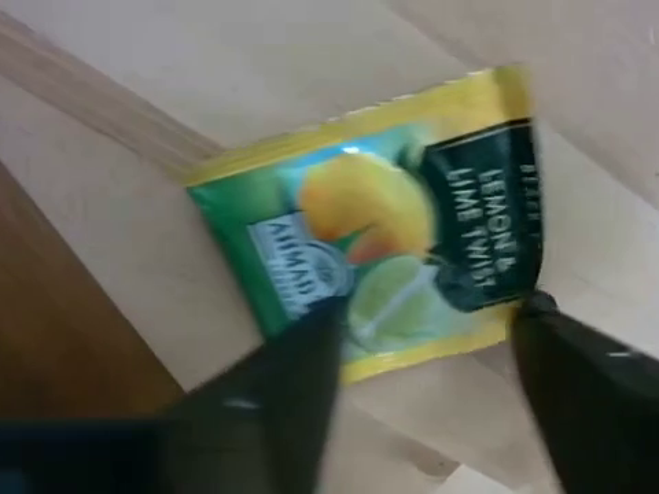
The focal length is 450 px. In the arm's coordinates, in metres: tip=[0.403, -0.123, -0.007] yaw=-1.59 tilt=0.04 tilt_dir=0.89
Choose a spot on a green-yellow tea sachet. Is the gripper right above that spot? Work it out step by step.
Green-yellow tea sachet: pixel (383, 247)
Going straight down, the gripper lands at: (436, 319)
Offset right in the image ≈ -0.012 m
Offset up in the image ≈ 0.021 m
Image right, in the arm's axes = (cos(yaw), sin(yaw)) = (cos(-1.59), sin(-1.59)) = (-0.019, -1.000)
Image up, in the arm's axes = (-sin(yaw), cos(yaw)) = (1.000, -0.019)
Move = offset right × image right + offset up × image up = -0.012 × (-0.019, -1.000) + 0.021 × (1.000, -0.019) = (0.021, 0.012) m
Goal = tip + move = (0.403, -0.123) + (0.021, 0.012) = (0.424, -0.111) m
Distance to move = √(0.021² + 0.012²) = 0.024 m
Lined up (within 0.02 m)? 0.024 ≥ 0.02, so no
